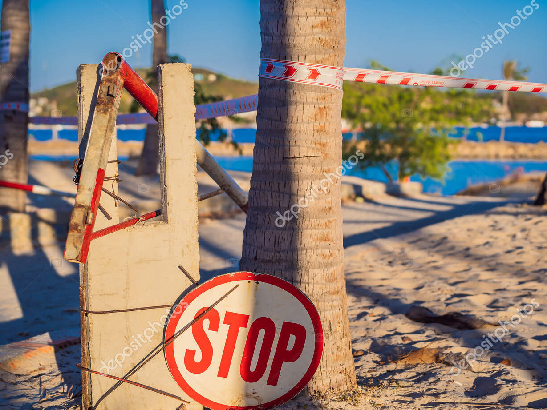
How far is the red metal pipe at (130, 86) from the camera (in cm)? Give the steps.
Opposite edges: (102, 61), (158, 105)
True size ≈ 37.3 cm
Apparent size = √((158 − 102)² + (105 − 61)²) = 71 px
Focal length ≈ 520 px
Distance = focal length × true size / apparent size = 520 × 37.3 / 71 = 273.2 cm
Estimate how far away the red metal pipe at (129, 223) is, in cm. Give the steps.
Opposite edges: (91, 236), (161, 210)
True size ≈ 37.9 cm
Apparent size = √((161 − 91)² + (236 − 210)²) = 75 px
Distance = focal length × true size / apparent size = 520 × 37.9 / 75 = 262.8 cm
